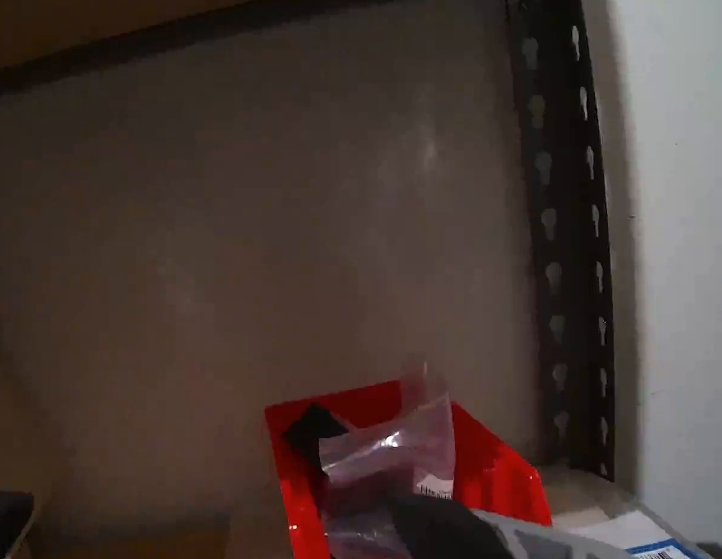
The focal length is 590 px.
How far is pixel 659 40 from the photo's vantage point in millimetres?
444

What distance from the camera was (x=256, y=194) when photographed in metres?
0.41

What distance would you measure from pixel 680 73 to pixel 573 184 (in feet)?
0.42

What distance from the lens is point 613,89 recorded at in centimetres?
44.5

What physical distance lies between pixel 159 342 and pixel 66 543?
195 mm

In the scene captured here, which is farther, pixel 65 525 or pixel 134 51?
pixel 65 525

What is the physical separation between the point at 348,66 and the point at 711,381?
0.38 metres

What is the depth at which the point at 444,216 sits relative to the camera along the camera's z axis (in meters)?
0.43

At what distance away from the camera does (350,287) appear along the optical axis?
433 mm

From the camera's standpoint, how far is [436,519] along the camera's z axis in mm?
98

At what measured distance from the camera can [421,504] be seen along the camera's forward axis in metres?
0.10

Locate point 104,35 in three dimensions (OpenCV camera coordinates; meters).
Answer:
(-0.152, -0.156, 0.344)

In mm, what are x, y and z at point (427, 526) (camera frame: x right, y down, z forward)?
(13, 42, 100)

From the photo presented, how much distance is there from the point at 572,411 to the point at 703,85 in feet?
0.85

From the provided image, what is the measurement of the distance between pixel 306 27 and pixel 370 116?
0.235 ft

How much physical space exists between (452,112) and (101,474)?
1.247ft

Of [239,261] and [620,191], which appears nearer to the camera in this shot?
[239,261]

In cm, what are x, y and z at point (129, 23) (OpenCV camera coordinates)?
(-13.3, -15.8, 33.6)

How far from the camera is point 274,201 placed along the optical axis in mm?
413

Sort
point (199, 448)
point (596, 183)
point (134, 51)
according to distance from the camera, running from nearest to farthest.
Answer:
point (134, 51) < point (596, 183) < point (199, 448)

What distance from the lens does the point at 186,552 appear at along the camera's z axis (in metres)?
0.40

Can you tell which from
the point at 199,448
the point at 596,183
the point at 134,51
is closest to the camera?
the point at 134,51

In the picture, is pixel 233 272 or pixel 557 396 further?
pixel 557 396
